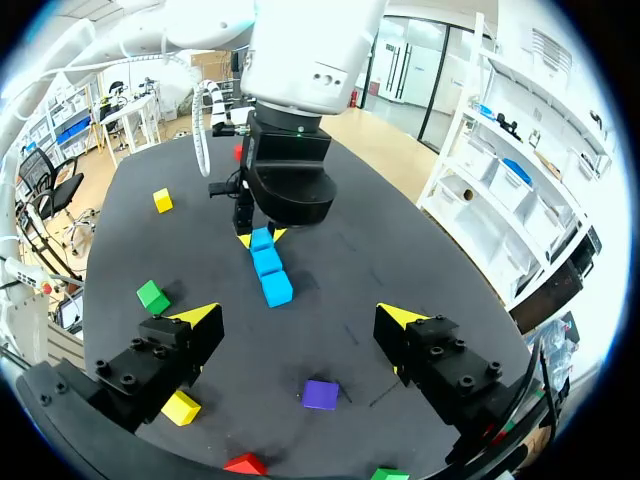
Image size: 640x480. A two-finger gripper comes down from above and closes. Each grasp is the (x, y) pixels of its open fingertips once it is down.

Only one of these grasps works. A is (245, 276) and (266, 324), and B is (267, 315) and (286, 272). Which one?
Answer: B

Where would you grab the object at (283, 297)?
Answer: [[256, 299], [296, 286]]

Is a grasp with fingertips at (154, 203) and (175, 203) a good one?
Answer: Yes

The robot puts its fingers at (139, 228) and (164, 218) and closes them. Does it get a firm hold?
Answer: No

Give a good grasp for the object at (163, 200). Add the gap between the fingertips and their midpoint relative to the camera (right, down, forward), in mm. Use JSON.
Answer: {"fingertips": [[152, 209], [176, 199]], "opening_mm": 54, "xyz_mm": [-275, -56, 340]}

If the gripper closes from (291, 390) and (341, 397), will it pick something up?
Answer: Yes

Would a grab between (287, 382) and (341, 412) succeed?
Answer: Yes

